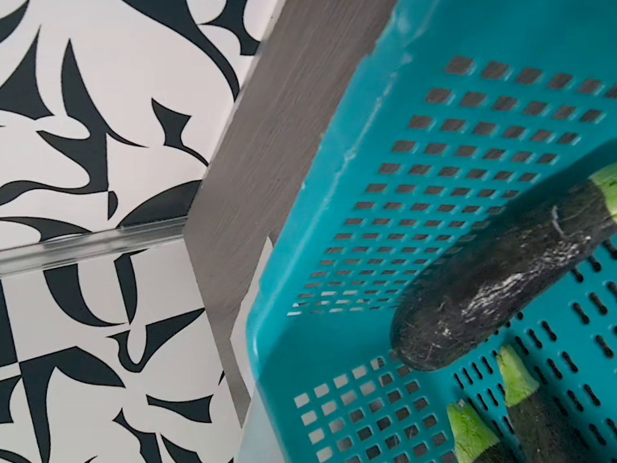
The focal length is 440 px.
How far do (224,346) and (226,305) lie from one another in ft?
0.263

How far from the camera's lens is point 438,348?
22.9 centimetres

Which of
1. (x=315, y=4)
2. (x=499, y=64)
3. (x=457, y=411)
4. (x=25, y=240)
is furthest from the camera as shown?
(x=25, y=240)

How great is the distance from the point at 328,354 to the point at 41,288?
1.992ft

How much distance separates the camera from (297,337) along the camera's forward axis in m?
0.273

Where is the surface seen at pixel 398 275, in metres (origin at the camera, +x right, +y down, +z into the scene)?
(0.049, 0.023, 0.244)

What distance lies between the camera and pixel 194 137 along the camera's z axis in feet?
1.885

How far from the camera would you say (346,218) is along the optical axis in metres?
0.185

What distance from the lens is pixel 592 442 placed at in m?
0.205

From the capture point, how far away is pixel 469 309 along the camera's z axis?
0.209m

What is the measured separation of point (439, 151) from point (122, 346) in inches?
27.13

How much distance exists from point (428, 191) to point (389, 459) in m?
0.159

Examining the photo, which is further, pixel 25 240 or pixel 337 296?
pixel 25 240

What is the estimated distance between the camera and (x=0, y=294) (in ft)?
2.186

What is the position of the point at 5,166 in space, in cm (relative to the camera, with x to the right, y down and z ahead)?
(-34.5, -6.7, 49.2)

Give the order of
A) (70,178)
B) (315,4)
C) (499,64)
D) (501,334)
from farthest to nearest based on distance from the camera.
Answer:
1. (70,178)
2. (315,4)
3. (501,334)
4. (499,64)

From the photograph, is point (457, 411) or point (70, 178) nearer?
point (457, 411)

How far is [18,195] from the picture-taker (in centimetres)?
55.0

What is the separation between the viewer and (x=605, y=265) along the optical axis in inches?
7.47

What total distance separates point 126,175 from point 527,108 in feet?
1.804

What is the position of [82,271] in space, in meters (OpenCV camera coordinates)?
(-0.383, 0.064, 0.728)

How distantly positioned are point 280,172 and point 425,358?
243 millimetres

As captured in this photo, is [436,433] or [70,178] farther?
[70,178]
